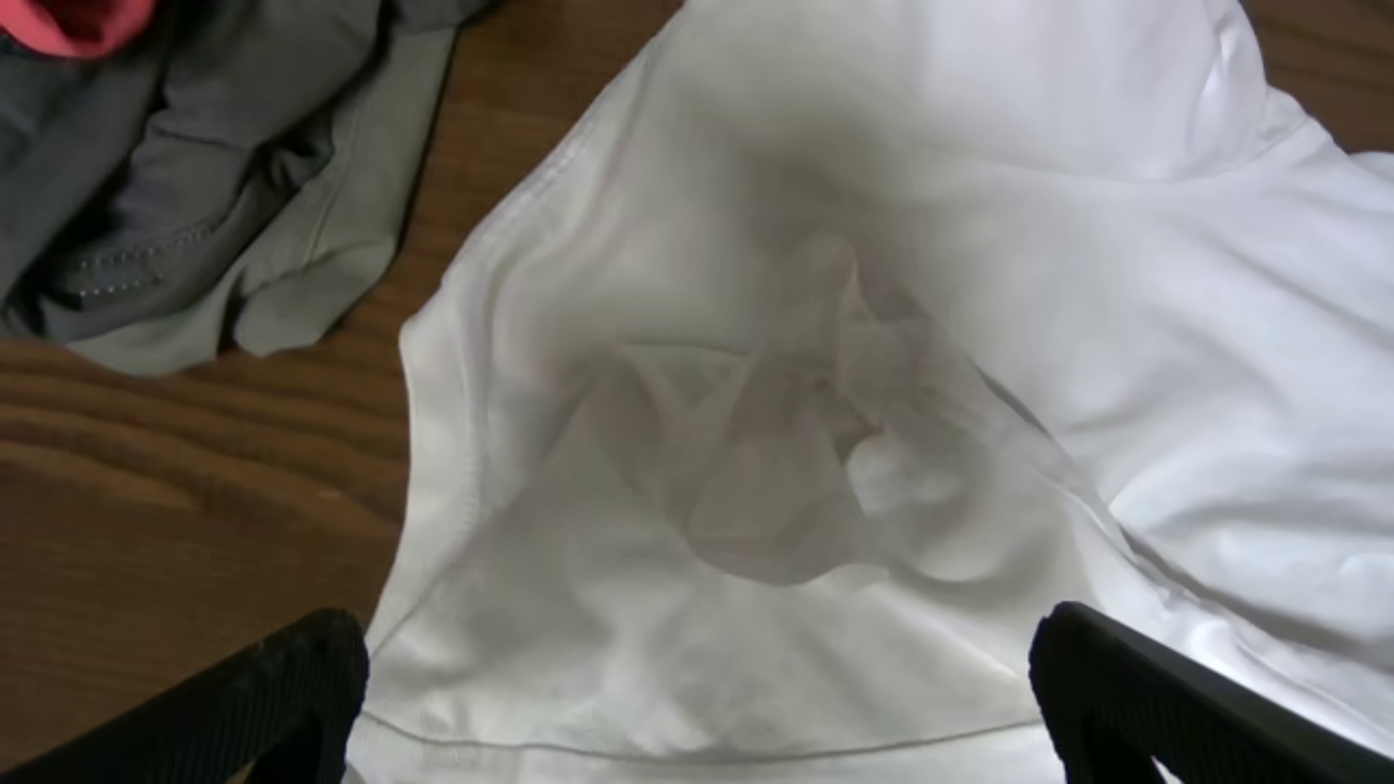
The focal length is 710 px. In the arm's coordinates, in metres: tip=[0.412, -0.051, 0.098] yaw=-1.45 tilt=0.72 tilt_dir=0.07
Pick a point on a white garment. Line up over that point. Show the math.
White garment: at (752, 534)
Where the gripper would land: (679, 613)
Gap right in the picture ≈ 0.021 m
Gap up in the picture ≈ 0.022 m
Picture right, in the arm's axes = (cos(yaw), sin(yaw)) = (cos(-1.45), sin(-1.45)) = (0.121, -0.993)
Picture up, in the arm's axes = (-sin(yaw), cos(yaw)) = (0.993, 0.121)
Move = gap right * picture right + gap up * picture up = 0.021 * (0.121, -0.993) + 0.022 * (0.993, 0.121) = (0.024, -0.018) m
Target = tip + move = (0.412, -0.051) + (0.024, -0.018) = (0.436, -0.069) m
Distance to move = sqrt(0.024^2 + (-0.018)^2) = 0.030 m
Lined up before the move (within 0.02 m)? 0.030 >= 0.02, so no
